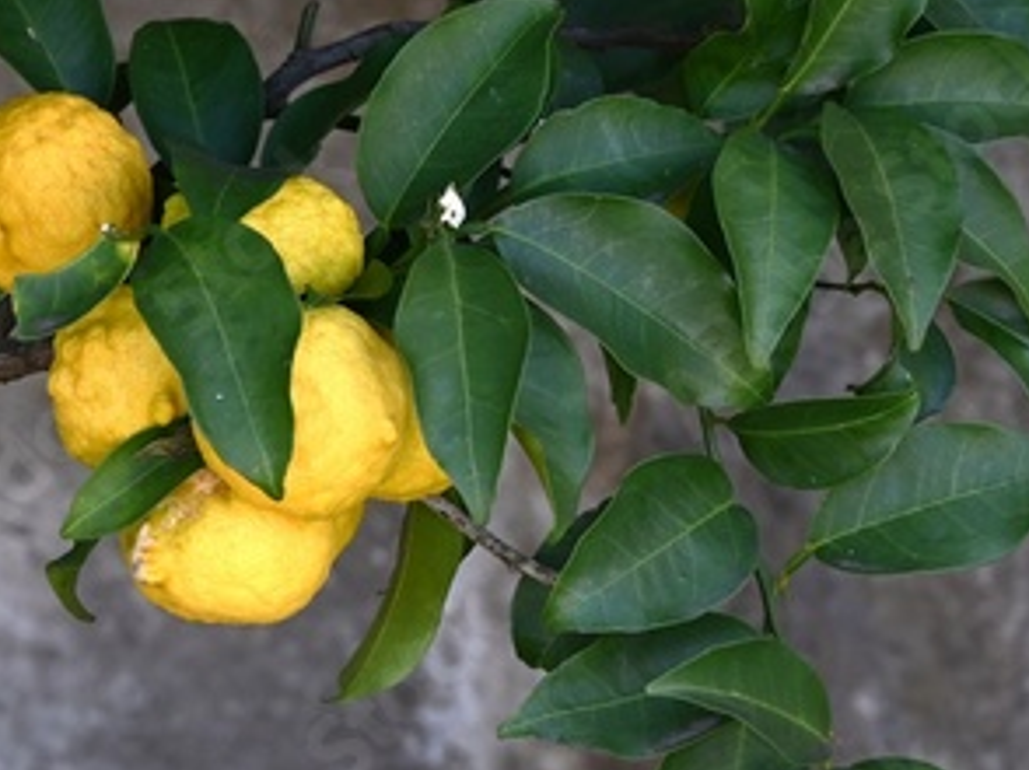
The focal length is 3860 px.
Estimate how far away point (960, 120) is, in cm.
125.2
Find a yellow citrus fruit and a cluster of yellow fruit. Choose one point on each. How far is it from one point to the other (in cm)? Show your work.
Yellow citrus fruit: at (232, 554), depth: about 121.2 cm
Cluster of yellow fruit: at (138, 390), depth: about 120.6 cm
Offset across the image: about 6.0 cm
Depth offset = 121.2 - 120.6 = 0.6 cm
Distance = sqrt(offset across the image^2 + depth offset^2) = sqrt(6.0^2 + 0.6^2) = 6.0 cm
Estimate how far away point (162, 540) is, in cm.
121.8
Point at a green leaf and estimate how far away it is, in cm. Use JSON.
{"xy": [229, 337], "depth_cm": 115.4}
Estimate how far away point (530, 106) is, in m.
1.215
